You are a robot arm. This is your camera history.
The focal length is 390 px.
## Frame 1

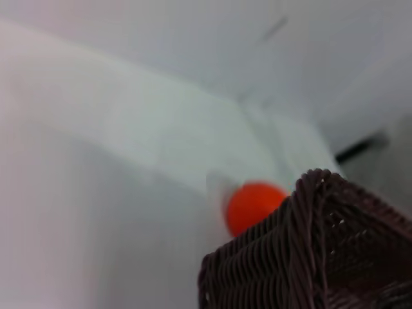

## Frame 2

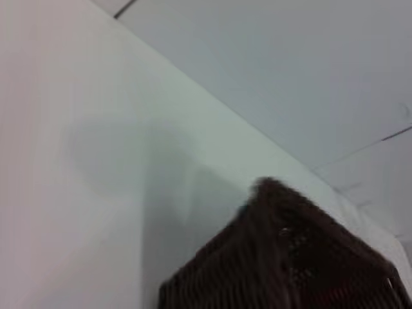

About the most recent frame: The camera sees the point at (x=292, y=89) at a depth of 451 millimetres.
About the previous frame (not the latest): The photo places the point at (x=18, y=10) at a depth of 377 millimetres.
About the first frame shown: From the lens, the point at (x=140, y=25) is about 439 millimetres away.
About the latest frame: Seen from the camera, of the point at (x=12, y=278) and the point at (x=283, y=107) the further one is the point at (x=283, y=107).
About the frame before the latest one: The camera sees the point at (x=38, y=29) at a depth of 401 millimetres.
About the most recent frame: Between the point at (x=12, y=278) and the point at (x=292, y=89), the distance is 349 millimetres.
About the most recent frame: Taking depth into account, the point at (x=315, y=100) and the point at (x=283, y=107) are 37 millimetres apart.
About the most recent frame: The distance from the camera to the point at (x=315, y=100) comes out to 465 millimetres.
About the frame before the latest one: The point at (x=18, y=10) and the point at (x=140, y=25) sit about 123 millimetres from each other.
